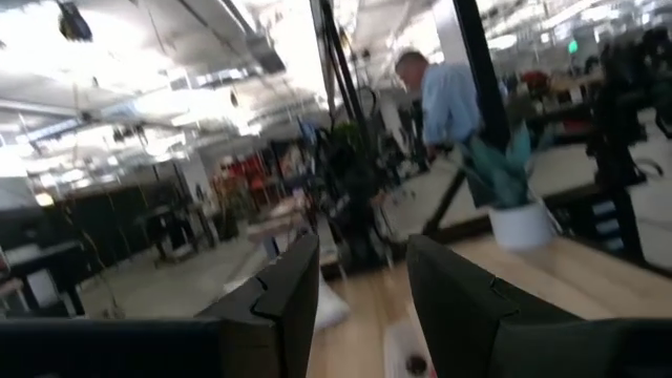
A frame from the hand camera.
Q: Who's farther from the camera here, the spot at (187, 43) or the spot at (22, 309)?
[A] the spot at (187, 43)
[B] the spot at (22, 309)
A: [A]
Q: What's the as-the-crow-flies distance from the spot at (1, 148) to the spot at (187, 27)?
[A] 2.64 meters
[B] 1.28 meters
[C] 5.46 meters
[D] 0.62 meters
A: [A]
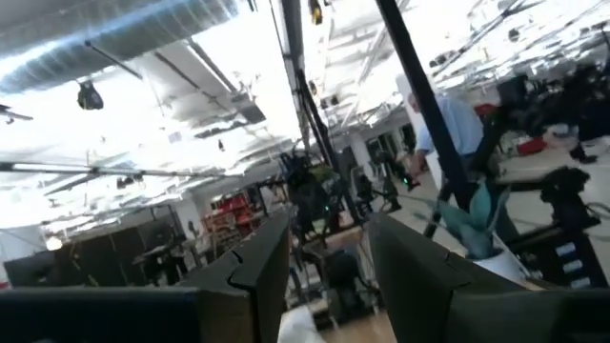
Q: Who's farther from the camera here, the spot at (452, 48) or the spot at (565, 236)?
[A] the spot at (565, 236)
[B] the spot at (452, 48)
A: [B]
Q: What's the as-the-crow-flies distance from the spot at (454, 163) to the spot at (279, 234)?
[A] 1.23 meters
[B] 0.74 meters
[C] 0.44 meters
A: [B]
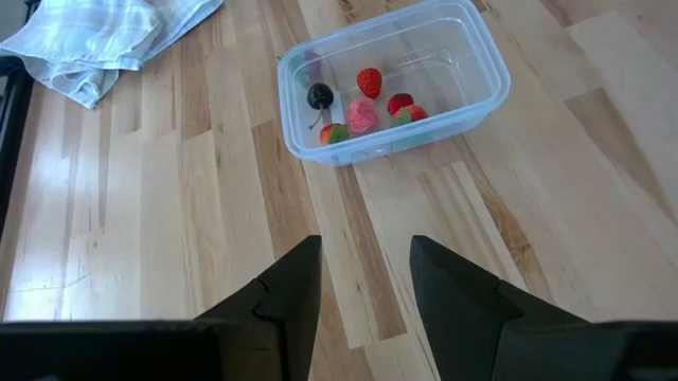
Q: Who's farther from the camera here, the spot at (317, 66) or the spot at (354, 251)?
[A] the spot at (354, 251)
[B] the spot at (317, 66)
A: [B]
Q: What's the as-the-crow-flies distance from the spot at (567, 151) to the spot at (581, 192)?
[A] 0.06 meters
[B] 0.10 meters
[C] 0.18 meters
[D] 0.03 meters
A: [D]
